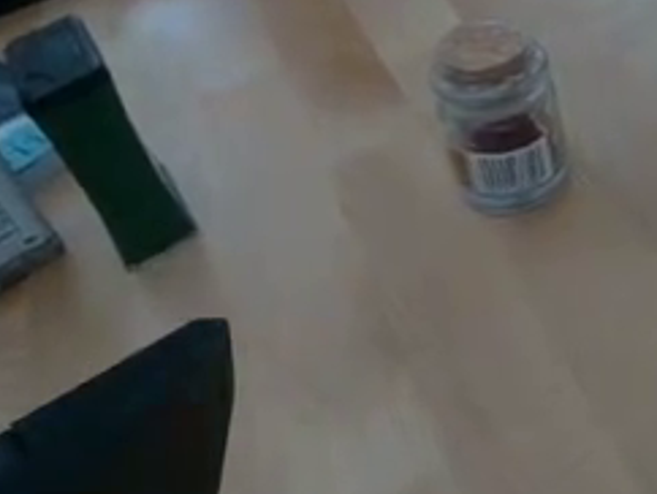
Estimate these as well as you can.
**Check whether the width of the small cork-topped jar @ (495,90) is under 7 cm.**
yes

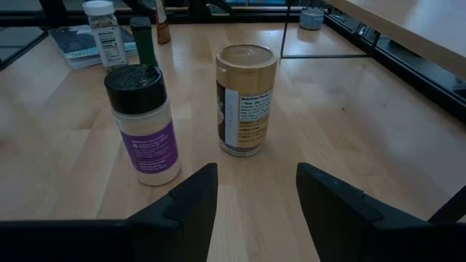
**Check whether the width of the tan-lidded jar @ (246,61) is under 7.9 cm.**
yes

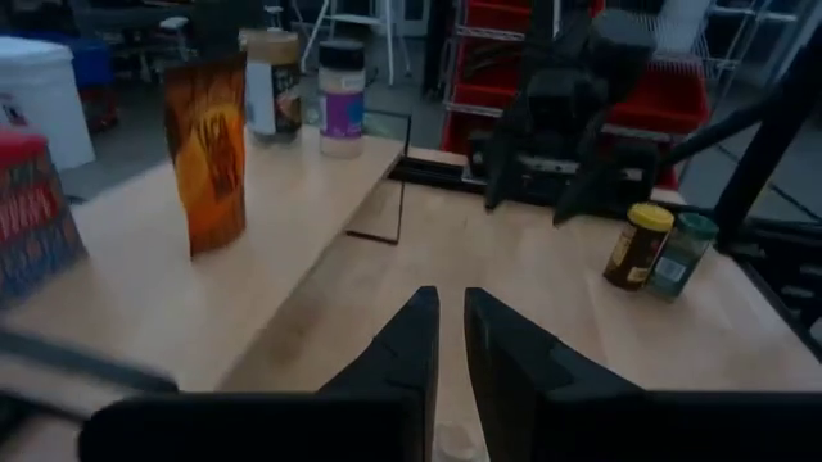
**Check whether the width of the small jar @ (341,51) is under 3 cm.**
no

